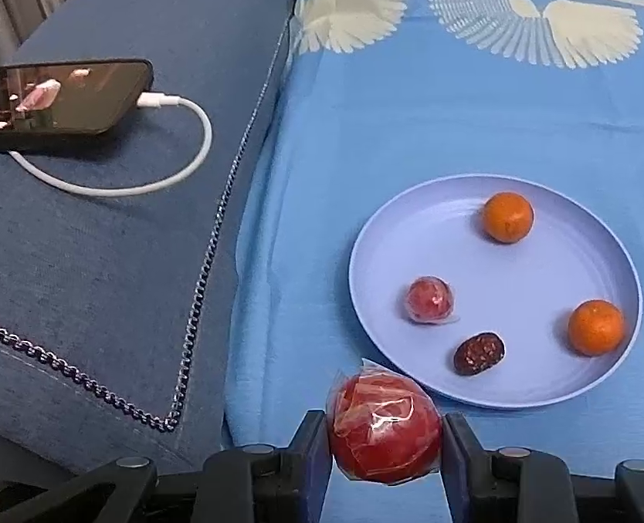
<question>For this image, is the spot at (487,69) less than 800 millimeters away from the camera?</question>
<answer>yep</answer>
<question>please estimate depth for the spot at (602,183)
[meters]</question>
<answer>0.452</answer>
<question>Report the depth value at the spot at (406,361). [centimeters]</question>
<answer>35.1</answer>
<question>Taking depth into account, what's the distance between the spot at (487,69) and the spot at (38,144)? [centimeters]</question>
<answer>46.6</answer>
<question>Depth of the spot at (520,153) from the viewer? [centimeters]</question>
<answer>48.6</answer>
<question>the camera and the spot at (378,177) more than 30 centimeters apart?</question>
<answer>yep</answer>
